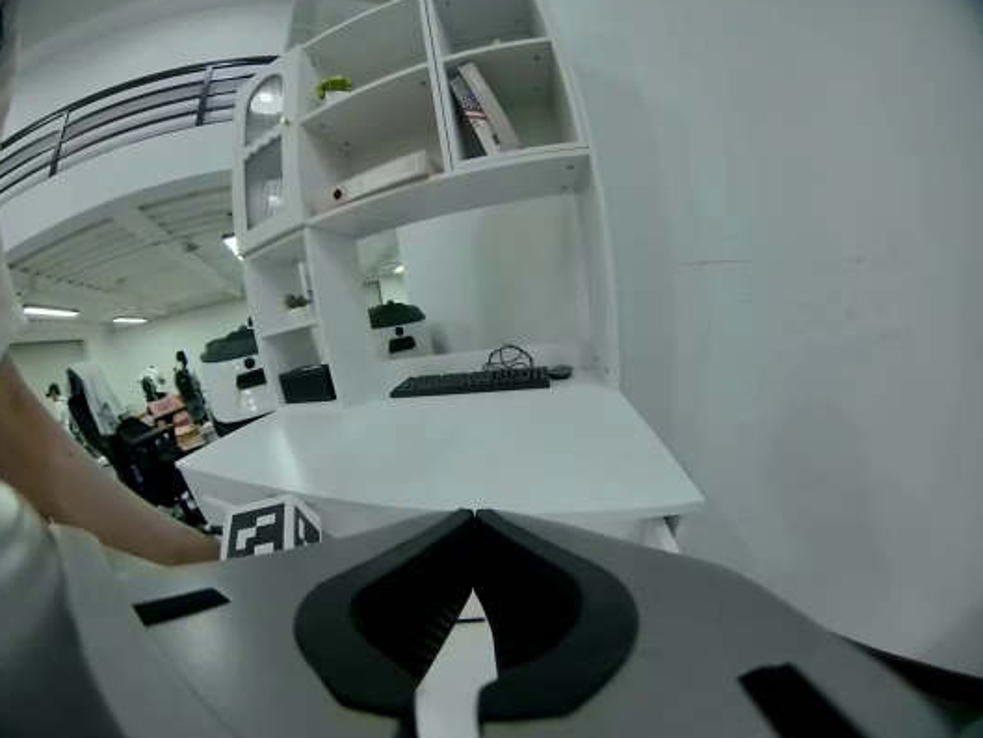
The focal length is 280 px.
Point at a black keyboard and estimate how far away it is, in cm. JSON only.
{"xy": [515, 380], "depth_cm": 68.3}
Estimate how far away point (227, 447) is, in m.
0.520
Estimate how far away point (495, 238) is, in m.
1.067
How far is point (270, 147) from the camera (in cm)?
53.5
